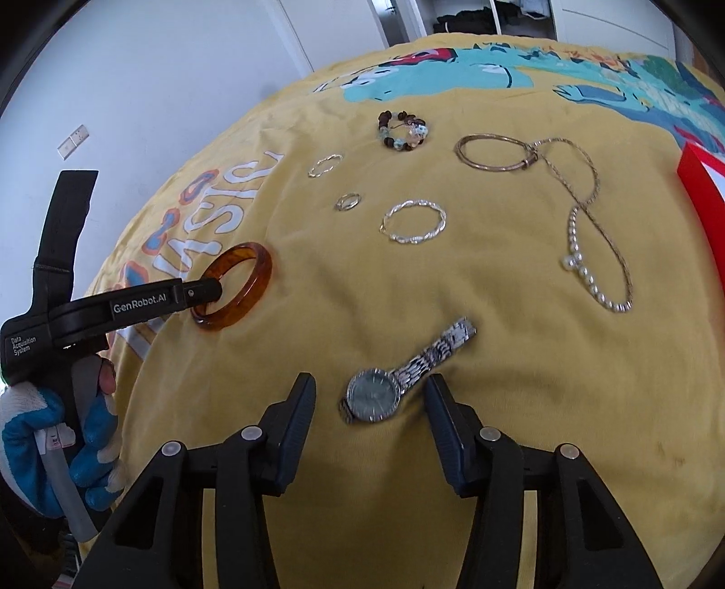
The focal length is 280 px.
Looking through the camera, pixel <447, 171> is about 18.4 centimetres away.
The distance between the camera and the watch @ <399, 376> comes out to 11.7 centimetres.
In the real scene, pixel <447, 171> and pixel <321, 395> are separated by 17.4 centimetres, point to point.
Going straight from pixel <291, 154> to the watch @ <399, 376> covers 28.0 centimetres.
Comparing pixel <291, 154> and pixel <249, 204>, the more distant object is pixel <291, 154>.
Of pixel <387, 186> and pixel <244, 162>, the one farther from the camera is pixel <244, 162>.
Of pixel <321, 395> and pixel <206, 197>, the one nearer the lens is pixel <321, 395>.
As the crow flies, pixel <249, 204> to pixel <206, 197> is 10.7 centimetres.
